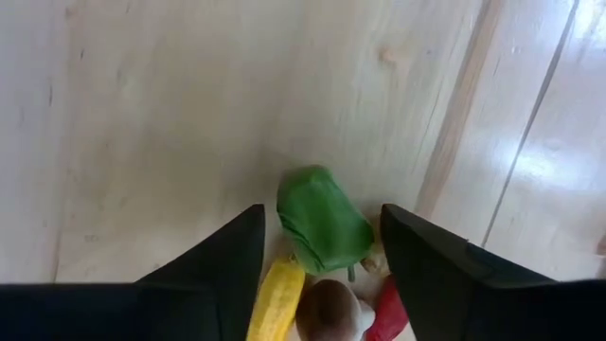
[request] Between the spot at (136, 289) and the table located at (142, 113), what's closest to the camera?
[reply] The spot at (136, 289).
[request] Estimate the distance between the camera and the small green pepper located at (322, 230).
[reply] 10.0 cm.
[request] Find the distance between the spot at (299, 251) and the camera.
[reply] 10.3 cm.
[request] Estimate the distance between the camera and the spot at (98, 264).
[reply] 10.9 cm.
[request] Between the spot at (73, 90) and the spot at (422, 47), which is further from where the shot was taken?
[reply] The spot at (422, 47).
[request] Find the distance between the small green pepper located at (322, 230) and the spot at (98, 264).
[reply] 8.1 cm.
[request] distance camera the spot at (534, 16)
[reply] 12.7 cm.
